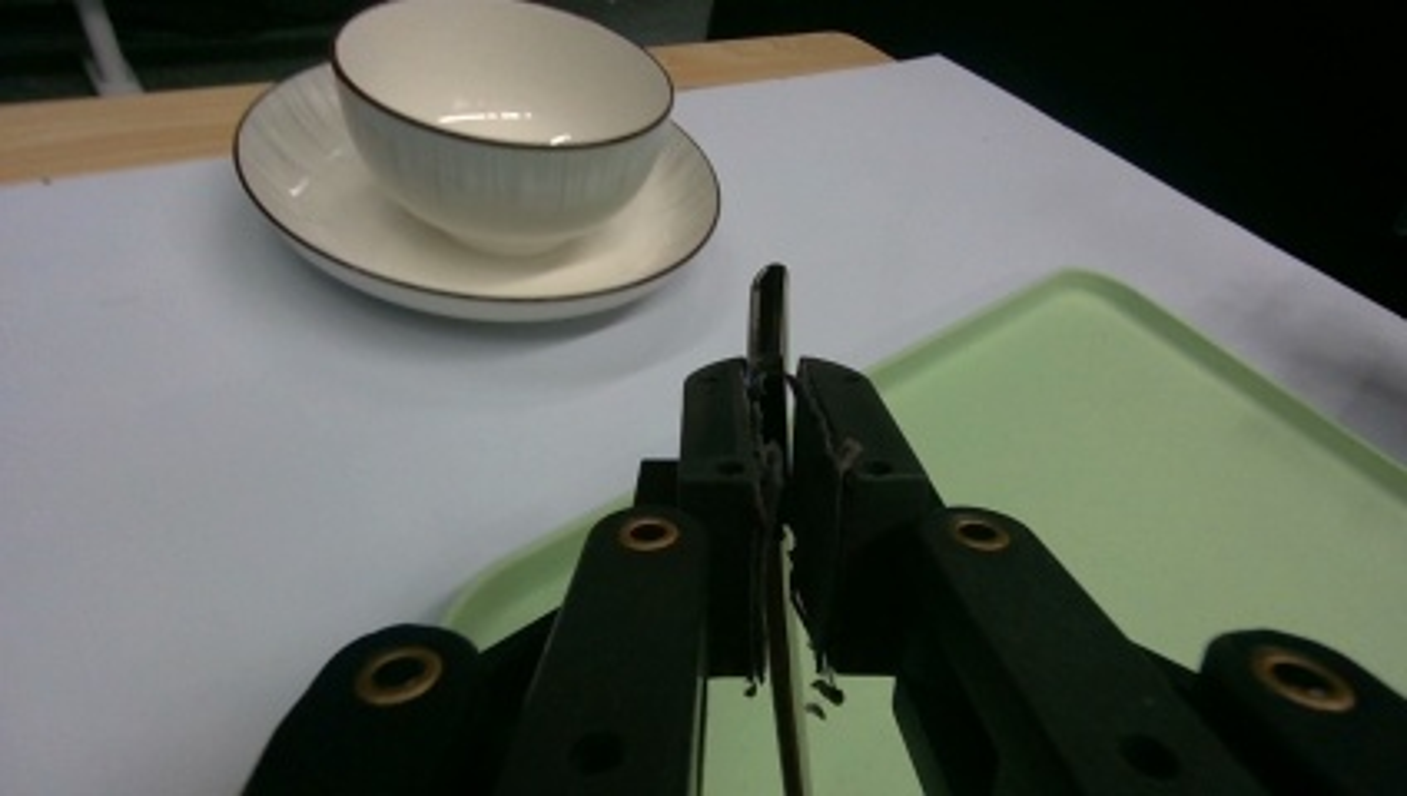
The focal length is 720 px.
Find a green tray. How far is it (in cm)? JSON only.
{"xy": [1219, 512], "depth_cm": 28.4}
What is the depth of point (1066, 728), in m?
0.049
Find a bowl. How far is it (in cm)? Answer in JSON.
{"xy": [506, 101], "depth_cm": 29.1}
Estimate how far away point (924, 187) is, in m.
0.428
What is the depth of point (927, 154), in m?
0.461
